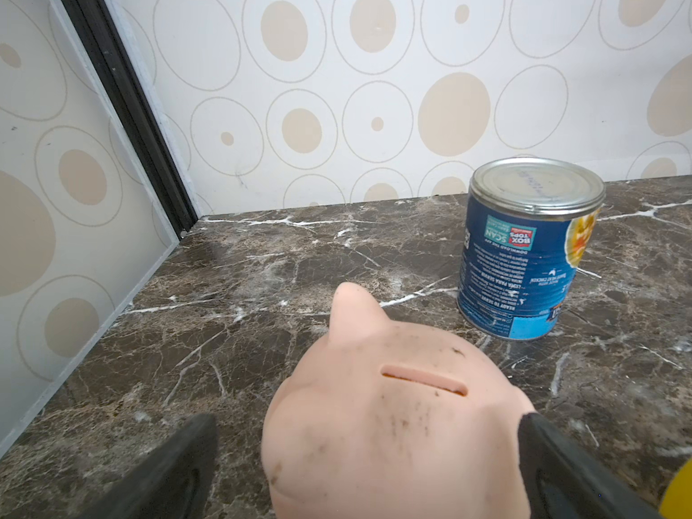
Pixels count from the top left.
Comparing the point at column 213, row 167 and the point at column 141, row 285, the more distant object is the point at column 213, row 167.
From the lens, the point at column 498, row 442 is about 9.9 cm away.
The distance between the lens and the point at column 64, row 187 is 34.2 cm.
